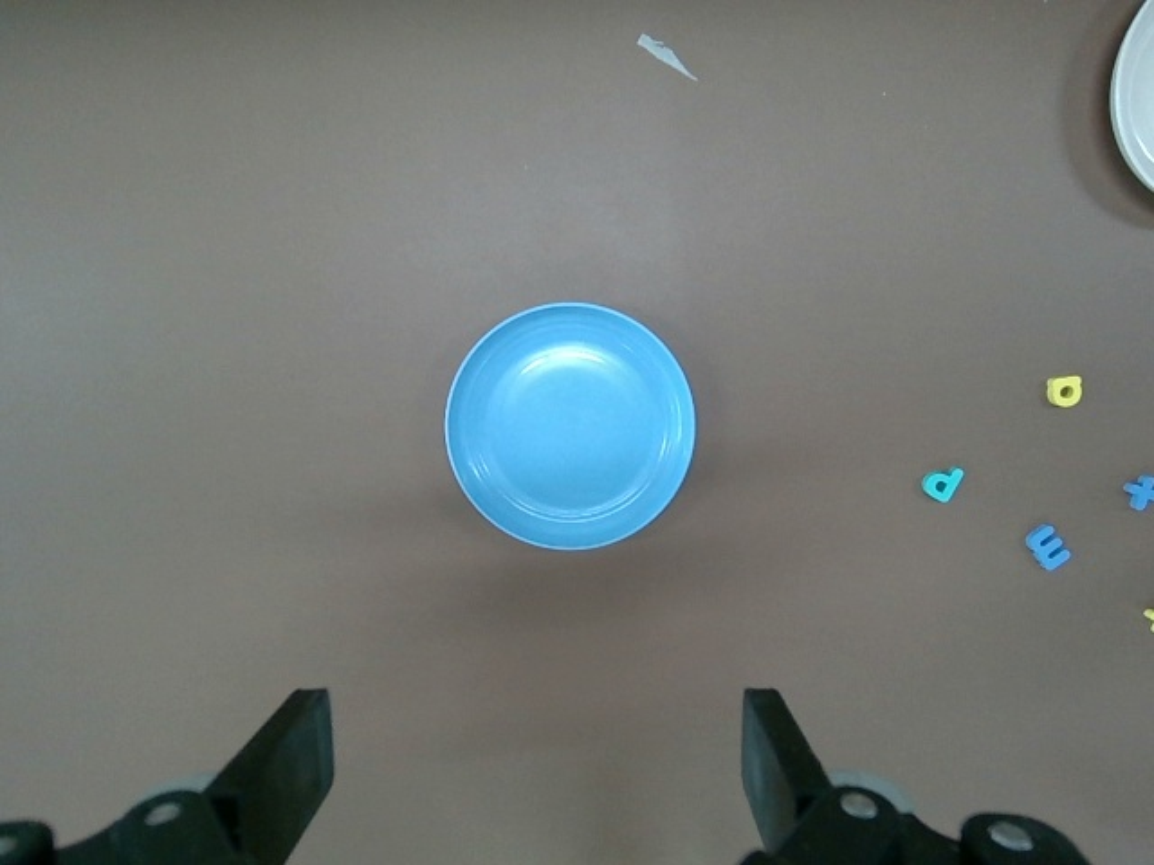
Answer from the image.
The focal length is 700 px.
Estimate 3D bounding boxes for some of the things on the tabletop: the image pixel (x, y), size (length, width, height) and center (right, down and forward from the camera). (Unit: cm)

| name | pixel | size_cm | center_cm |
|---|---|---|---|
| blue plate | [570, 426] | [19.2, 19.1, 2.1] | [-0.5, -0.4, 56.4] |

